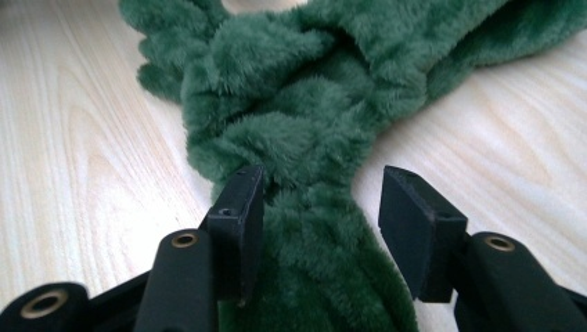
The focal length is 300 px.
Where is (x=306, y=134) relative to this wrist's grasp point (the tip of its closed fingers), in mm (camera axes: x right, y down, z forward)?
(-4, -18, 3)

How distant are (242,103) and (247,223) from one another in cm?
7.4

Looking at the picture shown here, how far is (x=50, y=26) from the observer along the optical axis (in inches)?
8.73

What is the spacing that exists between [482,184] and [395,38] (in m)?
0.076

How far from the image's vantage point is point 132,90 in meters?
0.182

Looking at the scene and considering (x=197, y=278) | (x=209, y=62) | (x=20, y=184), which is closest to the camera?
(x=197, y=278)

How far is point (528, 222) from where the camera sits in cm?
12.2

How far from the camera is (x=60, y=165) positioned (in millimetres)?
163

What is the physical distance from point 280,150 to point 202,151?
0.106 ft

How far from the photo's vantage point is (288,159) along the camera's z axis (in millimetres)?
111

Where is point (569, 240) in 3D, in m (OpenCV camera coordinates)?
(0.109, 0.029, 0.118)

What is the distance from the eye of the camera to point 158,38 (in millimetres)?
153

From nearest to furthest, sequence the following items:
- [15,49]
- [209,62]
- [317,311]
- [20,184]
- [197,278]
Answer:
[197,278] → [317,311] → [209,62] → [20,184] → [15,49]

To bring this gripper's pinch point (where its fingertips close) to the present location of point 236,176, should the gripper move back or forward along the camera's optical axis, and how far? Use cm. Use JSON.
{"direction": "back", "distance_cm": 2.2}

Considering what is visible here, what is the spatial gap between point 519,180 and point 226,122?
0.130 m

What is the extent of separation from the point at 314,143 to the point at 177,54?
85 millimetres

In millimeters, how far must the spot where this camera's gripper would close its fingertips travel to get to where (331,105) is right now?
39

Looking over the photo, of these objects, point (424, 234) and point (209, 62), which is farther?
point (209, 62)

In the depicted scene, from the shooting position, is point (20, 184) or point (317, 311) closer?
point (317, 311)

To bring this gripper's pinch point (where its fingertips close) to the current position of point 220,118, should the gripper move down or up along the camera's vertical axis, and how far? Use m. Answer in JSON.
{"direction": "up", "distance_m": 0.027}

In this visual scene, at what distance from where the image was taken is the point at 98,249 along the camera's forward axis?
13.9cm

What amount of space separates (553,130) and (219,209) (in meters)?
0.156

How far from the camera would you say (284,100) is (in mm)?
141

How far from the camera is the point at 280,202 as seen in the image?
0.108 metres

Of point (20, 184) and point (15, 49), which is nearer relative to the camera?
point (20, 184)

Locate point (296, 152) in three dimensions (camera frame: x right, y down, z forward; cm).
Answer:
(0.1, -0.5, 11.1)

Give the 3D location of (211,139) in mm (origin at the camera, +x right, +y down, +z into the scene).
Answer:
(-34, -11, 124)
